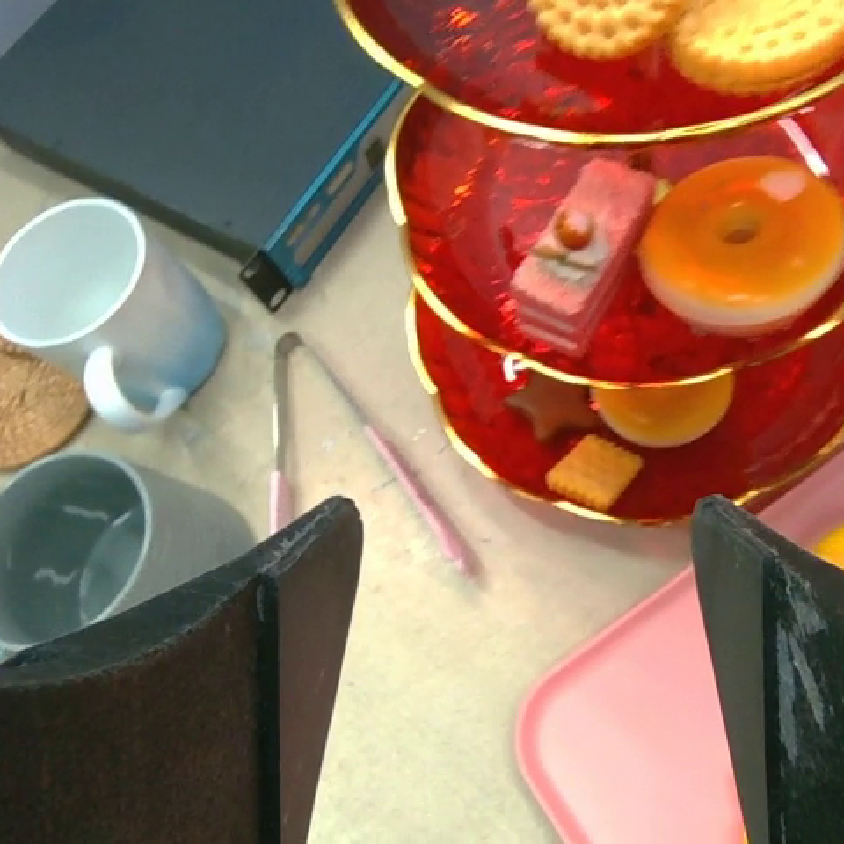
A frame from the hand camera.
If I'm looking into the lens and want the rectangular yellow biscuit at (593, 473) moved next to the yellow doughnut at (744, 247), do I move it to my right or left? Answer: Left.
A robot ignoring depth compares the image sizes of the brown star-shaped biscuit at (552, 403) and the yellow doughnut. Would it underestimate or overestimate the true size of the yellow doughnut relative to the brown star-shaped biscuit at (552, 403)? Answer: Overestimate.
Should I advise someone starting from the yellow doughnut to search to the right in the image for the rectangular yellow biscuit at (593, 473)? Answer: No.
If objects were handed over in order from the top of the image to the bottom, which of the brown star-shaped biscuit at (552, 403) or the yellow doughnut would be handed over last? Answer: The brown star-shaped biscuit.
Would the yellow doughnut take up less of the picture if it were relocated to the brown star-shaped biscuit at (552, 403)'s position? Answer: Yes.
